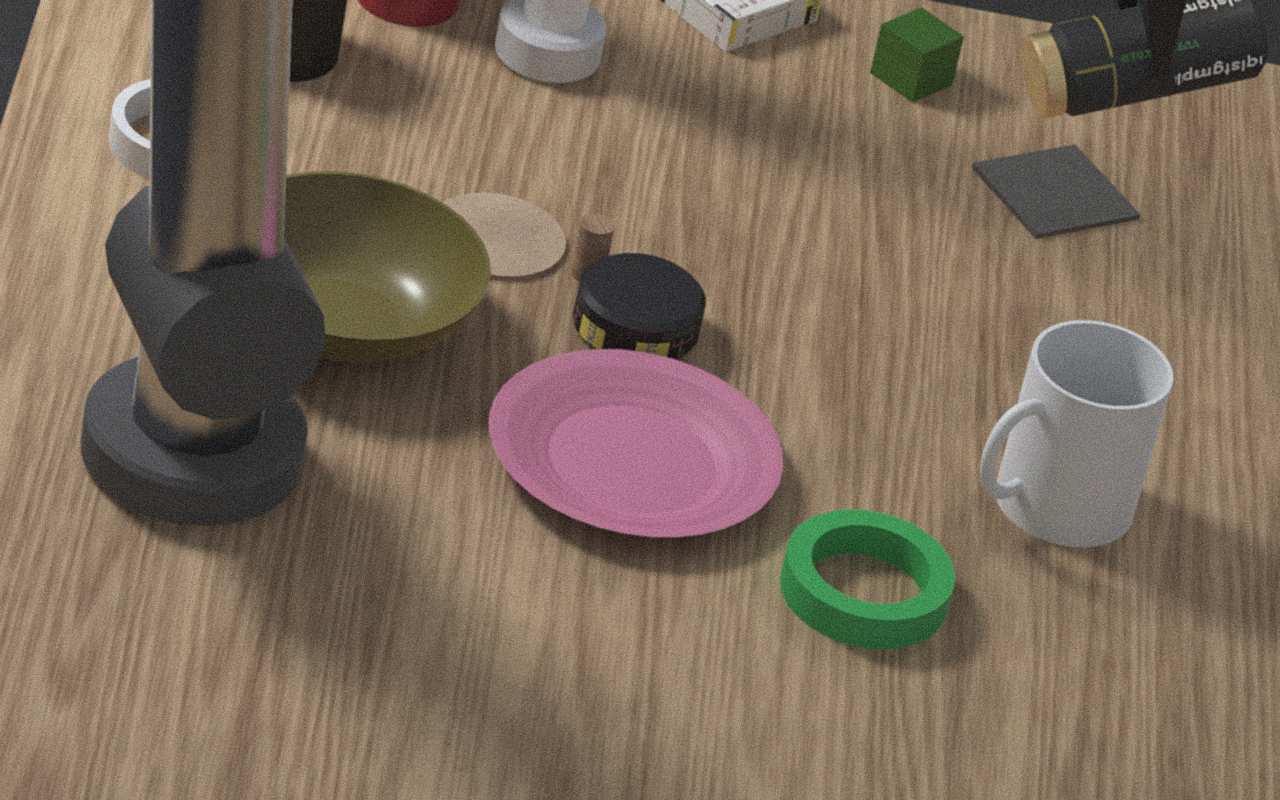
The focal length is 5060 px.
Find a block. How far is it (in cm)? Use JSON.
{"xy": [916, 54], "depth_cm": 360.6}
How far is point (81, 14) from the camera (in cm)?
353.8
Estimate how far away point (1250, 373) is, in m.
3.432
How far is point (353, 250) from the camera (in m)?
3.349
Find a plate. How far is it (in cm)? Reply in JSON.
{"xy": [636, 443], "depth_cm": 325.1}
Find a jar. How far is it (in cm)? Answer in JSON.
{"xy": [1123, 58], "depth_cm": 323.7}
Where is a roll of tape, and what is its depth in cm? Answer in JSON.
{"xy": [855, 613], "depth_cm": 312.0}
